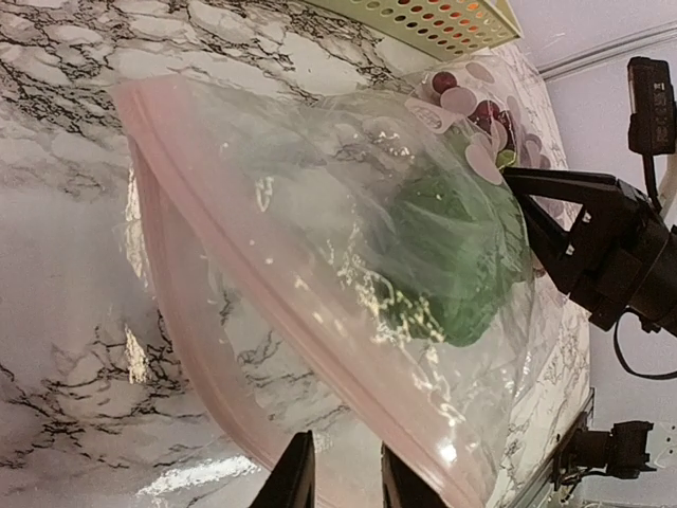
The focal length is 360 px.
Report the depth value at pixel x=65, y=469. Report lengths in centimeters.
Estimated at 8.3 cm.
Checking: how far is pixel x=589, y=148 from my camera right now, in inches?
24.8 in.
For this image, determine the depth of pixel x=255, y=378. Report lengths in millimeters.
Estimated at 141 mm.
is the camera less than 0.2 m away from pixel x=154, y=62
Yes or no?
yes
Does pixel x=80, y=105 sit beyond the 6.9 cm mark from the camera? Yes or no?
yes
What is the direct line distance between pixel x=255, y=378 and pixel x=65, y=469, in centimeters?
The distance is about 8.6 cm.
